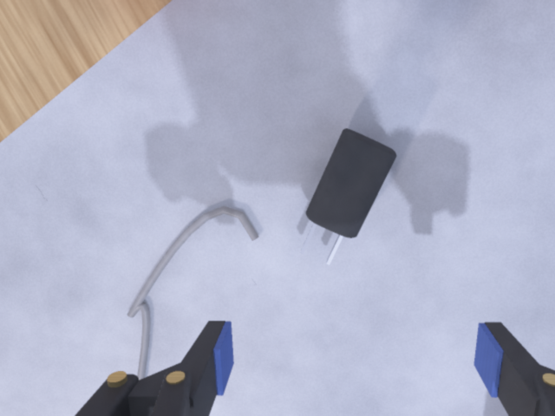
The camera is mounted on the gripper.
- In the wrist view, how should the gripper be shifted to sit in line with the plug at (x=349, y=186)?
A. 0 mm left and 45 mm up B. 0 mm left and 45 mm down
- A
- sideways + vertical offset from gripper axis to pixel (x=156, y=115)
A. 87 mm left and 71 mm down B. 87 mm right and 71 mm up C. 87 mm right and 71 mm down D. 87 mm left and 71 mm up
- D
- Work out how far the gripper fingertips are from pixel (x=437, y=16).
A. 134 mm B. 24 mm C. 43 mm D. 76 mm
- A
- Side of pixel (x=167, y=327) with respect to the end effector: left or right?
A. left B. right
- A
- How far in front of the tool tip does the plug at (x=349, y=186) sit along the tool axis, ignoring sideways offset?
A. 97 mm B. 41 mm C. 63 mm
- B
